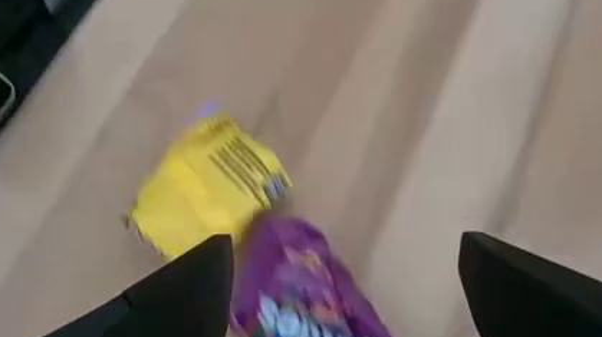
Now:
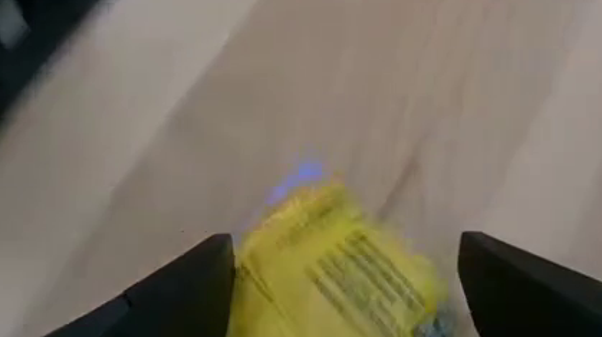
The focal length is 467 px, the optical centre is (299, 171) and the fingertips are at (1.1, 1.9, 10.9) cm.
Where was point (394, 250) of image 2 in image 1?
[254, 146]
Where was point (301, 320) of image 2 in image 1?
[204, 175]
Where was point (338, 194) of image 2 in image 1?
[227, 119]
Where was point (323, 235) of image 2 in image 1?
[217, 139]
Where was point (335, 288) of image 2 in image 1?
[222, 163]
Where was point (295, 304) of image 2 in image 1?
[201, 168]
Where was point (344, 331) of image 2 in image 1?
[227, 181]
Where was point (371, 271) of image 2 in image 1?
[241, 154]
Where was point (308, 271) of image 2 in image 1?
[209, 155]
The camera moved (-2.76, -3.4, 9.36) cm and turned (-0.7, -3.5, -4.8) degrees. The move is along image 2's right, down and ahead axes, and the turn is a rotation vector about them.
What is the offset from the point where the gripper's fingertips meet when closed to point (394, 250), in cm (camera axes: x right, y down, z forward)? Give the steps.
Same point in image 1: (254, 146)
Lens distortion: small
With the camera's turn undone = (254, 146) rotated by (0.7, 3.5, 4.8) degrees = (285, 138)
Parallax in y = 138 - 250 = -112 px
Pixels from centre = 138 - 171 = -33 px
Depth = (focal length * move down - pixels from centre * move ahead) / parallax = (467 * (-3.4) - (-33) * 9.36) / (-112) = (-1587.8 - (-308.88)) / (-112) = -1278.92 / (-112) = 11.4 cm
Right of the camera = (x - centre x) * depth / focal length = (394 - 299) * 11.4 / 467 = 2.3 cm
Down from the camera = (y - centre y) * depth / focal length = (250 - 171) * 11.4 / 467 = 1.9 cm
From the fingertips = (right, down, depth) - fingertips = (2.3, 1.9, 11.4) - (1.1, 1.9, 10.9) = (1.2, 0.0, 0.5) cm
Between the fingers? yes
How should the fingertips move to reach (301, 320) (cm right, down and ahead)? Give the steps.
Same point in image 1: (204, 175)
Lens distortion: small
With the camera's turn undone = (204, 175) rotated by (0.7, 3.5, 4.8) degrees = (234, 163)
Parallax in y = 163 - 320 = -157 px
Pixels from centre = 163 - 171 = -8 px
Depth = (focal length * move down - pixels from centre * move ahead) / parallax = (467 * (-3.4) - (-8) * 9.36) / (-157) = (-1587.8 - (-74.88)) / (-157) = -1512.92 / (-157) = 9.6 cm
Right of the camera = (x - centre x) * depth / focal length = (301 - 299) * 9.6 / 467 = 0.0 cm
Down from the camera = (y - centre y) * depth / focal length = (320 - 171) * 9.6 / 467 = 3.1 cm
From the fingertips = (right, down, depth) - fingertips = (0.0, 3.1, 9.6) - (1.1, 1.9, 10.9) = (-1.1, 1.2, -1.3) cm
Between the fingers? yes
